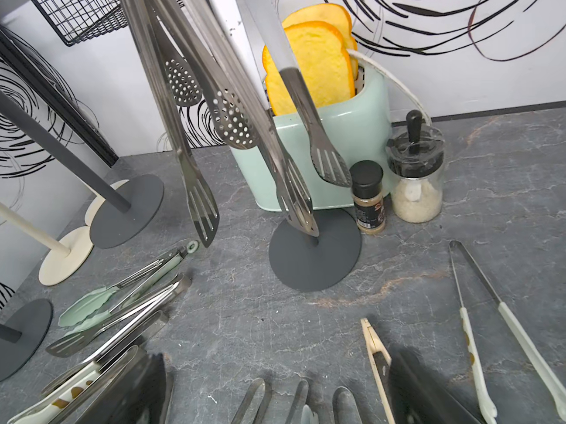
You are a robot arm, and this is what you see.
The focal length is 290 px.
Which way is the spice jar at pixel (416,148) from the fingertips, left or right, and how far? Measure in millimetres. The side-to-side move that centers the gripper on the spice jar at pixel (416,148) is 159 millimetres to the right.
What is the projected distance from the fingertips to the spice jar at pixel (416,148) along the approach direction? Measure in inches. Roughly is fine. The forward distance from the fingertips along the tool axis to the spice jar at pixel (416,148) is 10 inches.
